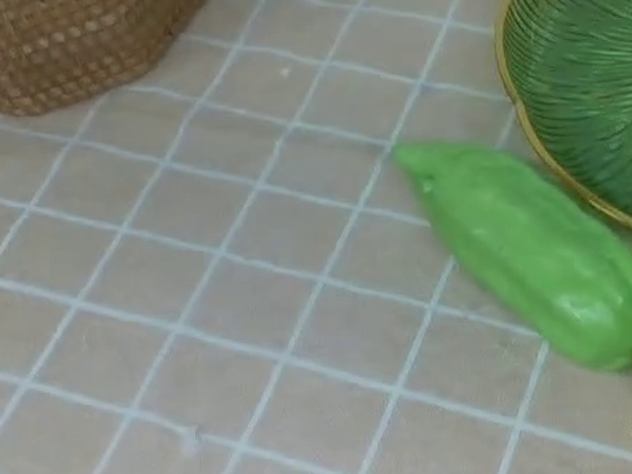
estimated depth of the surface at (186, 128): 0.58m
distance from camera to the surface at (365, 462): 0.46m
d(the surface at (284, 4), the surface at (413, 284)): 0.19m
Euclidean the surface at (186, 128)–the surface at (574, 290): 0.22m
